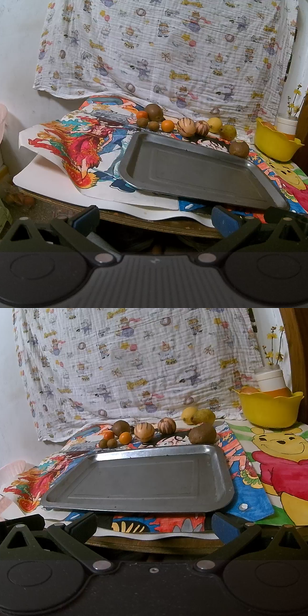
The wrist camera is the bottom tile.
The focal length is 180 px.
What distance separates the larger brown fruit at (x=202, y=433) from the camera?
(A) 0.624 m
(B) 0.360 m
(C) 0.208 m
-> (B)
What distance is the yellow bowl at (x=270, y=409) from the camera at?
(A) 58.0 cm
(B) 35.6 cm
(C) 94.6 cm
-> (B)
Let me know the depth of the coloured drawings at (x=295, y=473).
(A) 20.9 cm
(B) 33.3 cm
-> (A)
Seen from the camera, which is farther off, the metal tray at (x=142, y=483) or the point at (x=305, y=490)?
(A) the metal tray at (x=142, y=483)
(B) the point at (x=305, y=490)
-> (A)
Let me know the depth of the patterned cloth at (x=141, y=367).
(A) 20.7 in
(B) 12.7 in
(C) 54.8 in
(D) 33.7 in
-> (A)
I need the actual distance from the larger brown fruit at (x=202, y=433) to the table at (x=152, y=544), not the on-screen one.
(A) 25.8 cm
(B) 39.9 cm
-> (A)
